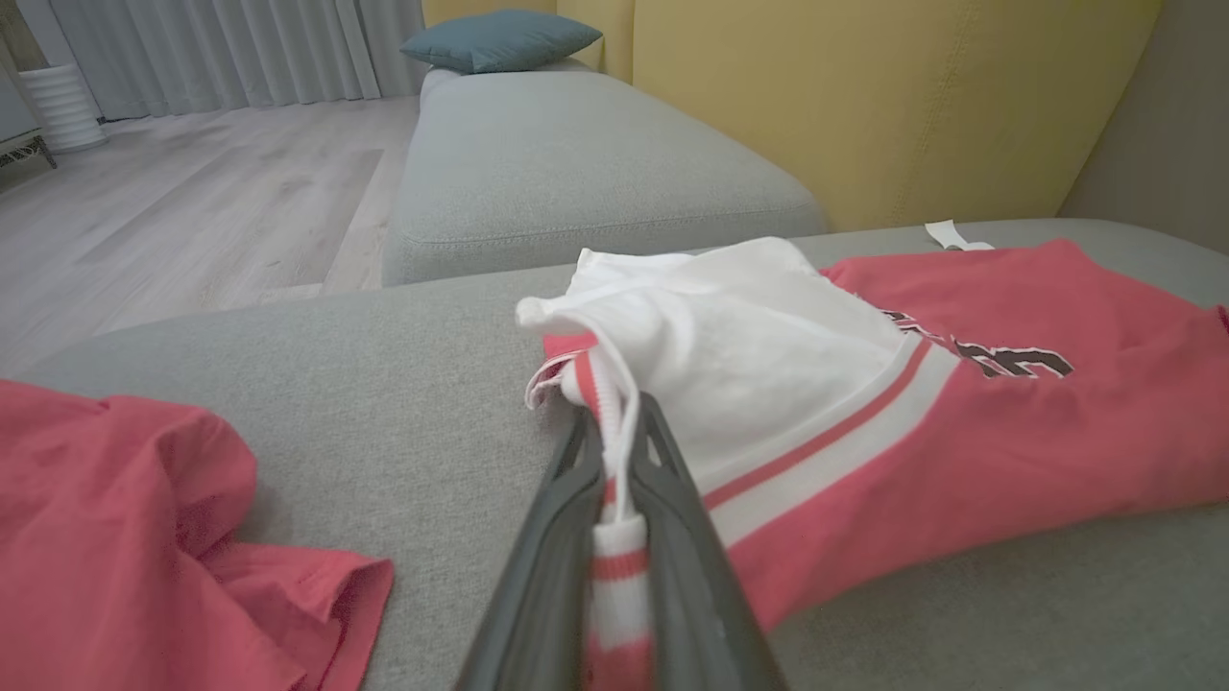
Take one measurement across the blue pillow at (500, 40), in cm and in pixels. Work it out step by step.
Real span ≈ 65.0 cm
Edges: (402, 46), (601, 35)
Apparent span = √((601 − 402)² + (46 − 35)²) = 199 px
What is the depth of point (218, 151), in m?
2.03
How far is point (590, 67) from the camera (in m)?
1.61
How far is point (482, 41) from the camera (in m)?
1.32
